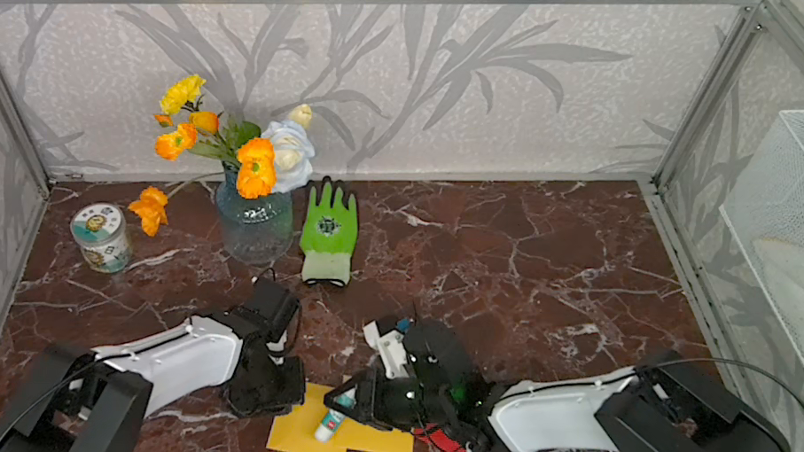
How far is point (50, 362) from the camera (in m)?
0.511
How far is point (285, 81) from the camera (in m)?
1.115
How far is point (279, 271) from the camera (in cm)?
109.7
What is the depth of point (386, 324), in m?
0.882
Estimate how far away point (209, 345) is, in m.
0.637
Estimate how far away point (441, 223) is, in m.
1.164
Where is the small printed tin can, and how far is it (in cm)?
(103, 237), 105.0 cm
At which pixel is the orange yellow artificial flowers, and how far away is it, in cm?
(277, 158), 79.8 cm
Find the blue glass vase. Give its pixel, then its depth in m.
(257, 232), 1.112 m
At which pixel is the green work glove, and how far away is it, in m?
(328, 237), 1.137 m
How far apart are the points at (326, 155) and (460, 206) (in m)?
0.267
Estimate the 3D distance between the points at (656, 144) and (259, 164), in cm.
84.3
